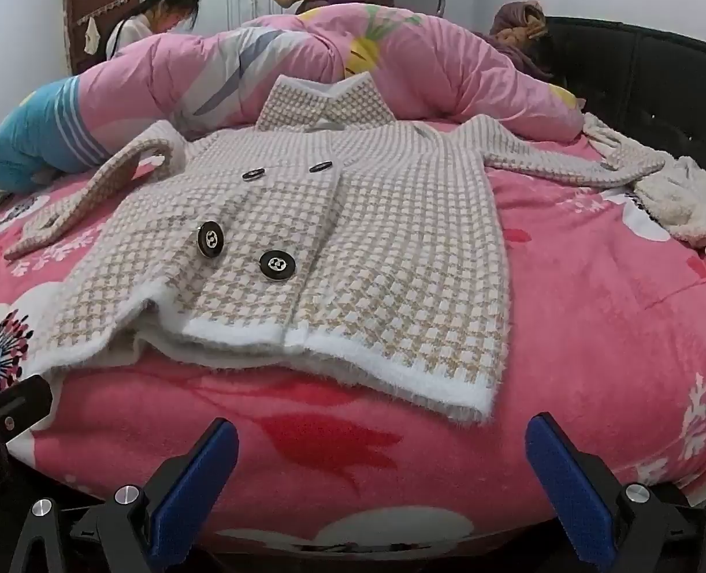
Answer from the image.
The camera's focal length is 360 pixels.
- Along the viewing direction, how far away is the surface at 213,41?
- ~62.3 centimeters.
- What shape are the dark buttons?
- The dark buttons are round.
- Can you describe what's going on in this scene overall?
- A cream and tan checked knit garment with a white fuzzy hem is spread out on a bed with a pink patterned cover. A bunched-up pink quilt lies behind it, and a dark-haired person is partly visible in the background. Gripper fingers with blue pads reach in from the bottom of the view.
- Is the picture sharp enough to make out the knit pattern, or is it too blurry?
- Sharp enough to see it
- How far back from the lens is the coat near 349,241?
- ~30.8 centimeters.
